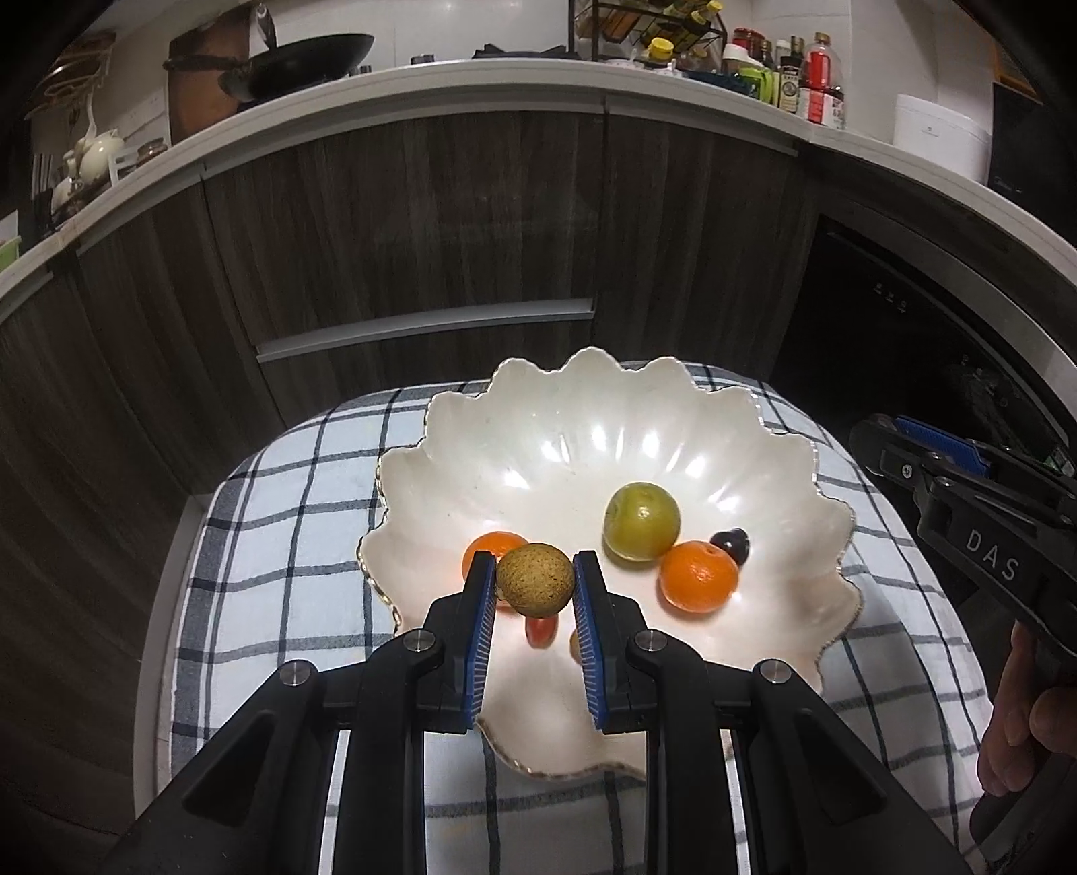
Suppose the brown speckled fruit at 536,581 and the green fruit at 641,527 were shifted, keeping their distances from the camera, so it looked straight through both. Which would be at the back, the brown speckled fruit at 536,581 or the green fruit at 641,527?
The green fruit.

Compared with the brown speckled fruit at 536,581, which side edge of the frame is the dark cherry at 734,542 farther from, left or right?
Left.

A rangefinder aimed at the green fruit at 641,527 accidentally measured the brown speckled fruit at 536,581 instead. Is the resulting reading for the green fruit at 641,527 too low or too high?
Too low.

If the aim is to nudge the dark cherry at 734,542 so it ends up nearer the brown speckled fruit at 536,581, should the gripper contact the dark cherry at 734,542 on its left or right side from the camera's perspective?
Right.

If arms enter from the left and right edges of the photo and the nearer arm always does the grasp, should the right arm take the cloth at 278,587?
No.

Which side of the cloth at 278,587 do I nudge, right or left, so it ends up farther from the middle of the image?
Right.

